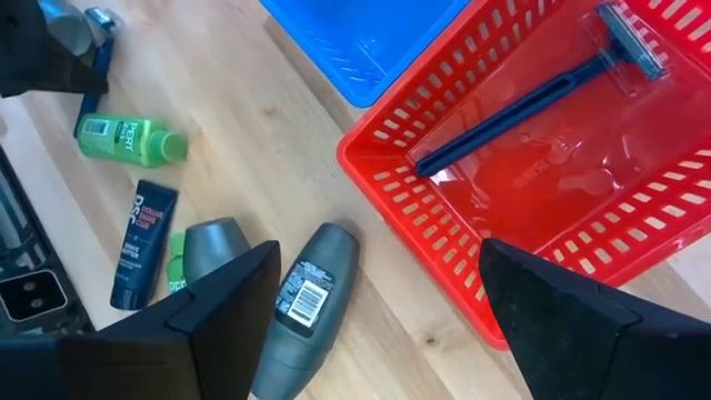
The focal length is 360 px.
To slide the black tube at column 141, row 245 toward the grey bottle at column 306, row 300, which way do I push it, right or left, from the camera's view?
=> right
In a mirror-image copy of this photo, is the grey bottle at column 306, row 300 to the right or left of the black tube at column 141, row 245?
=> left
